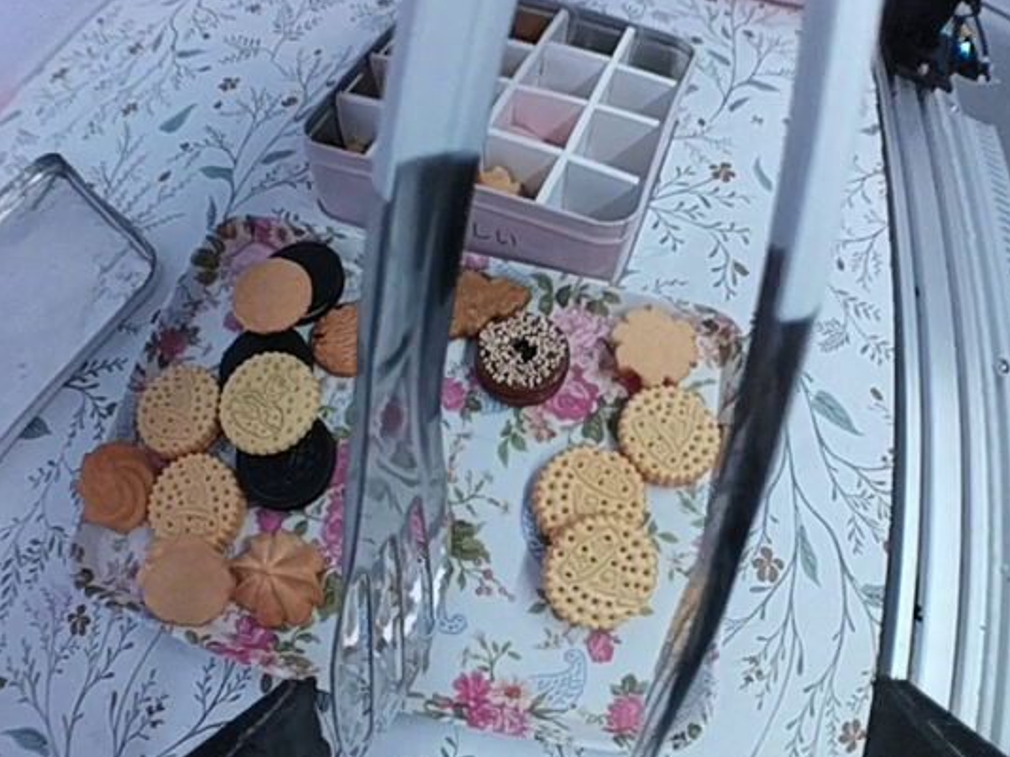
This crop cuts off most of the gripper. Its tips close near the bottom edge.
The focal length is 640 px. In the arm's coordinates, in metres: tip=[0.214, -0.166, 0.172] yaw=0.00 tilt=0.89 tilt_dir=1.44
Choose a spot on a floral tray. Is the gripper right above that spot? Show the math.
Floral tray: pixel (512, 671)
Going straight down, the gripper lands at: (532, 695)
Gap right in the picture ~ -0.008 m
Gap up in the picture ~ 0.010 m
Picture right, in the arm's axes = (cos(yaw), sin(yaw)) = (cos(0.00), sin(0.00)) = (1.000, 0.000)
Picture up, in the arm's axes = (-sin(yaw), cos(yaw)) = (0.000, 1.000)
Move = gap right * picture right + gap up * picture up = -0.008 * (1.000, 0.000) + 0.010 * (0.000, 1.000) = (-0.008, 0.010) m
Target = tip + move = (0.214, -0.166) + (-0.008, 0.010) = (0.206, -0.156) m
Length of the move = sqrt((-0.008)**2 + 0.010**2) = 0.013 m
Lined up (within 0.02 m)? 0.013 < 0.02, so yes
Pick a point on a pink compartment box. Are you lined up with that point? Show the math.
Pink compartment box: pixel (591, 85)
Going straight down, the gripper lands at: (532, 695)
Gap right in the picture ~ 0.019 m
Gap up in the picture ~ 0.321 m
Picture right, in the arm's axes = (cos(yaw), sin(yaw)) = (cos(0.00), sin(0.00)) = (1.000, 0.000)
Picture up, in the arm's axes = (-sin(yaw), cos(yaw)) = (0.000, 1.000)
Move = gap right * picture right + gap up * picture up = 0.019 * (1.000, 0.000) + 0.321 * (0.000, 1.000) = (0.019, 0.321) m
Target = tip + move = (0.214, -0.166) + (0.019, 0.321) = (0.233, 0.155) m
Length of the move = sqrt(0.019**2 + 0.321**2) = 0.322 m
Lined up (within 0.02 m)? 0.322 >= 0.02, so no
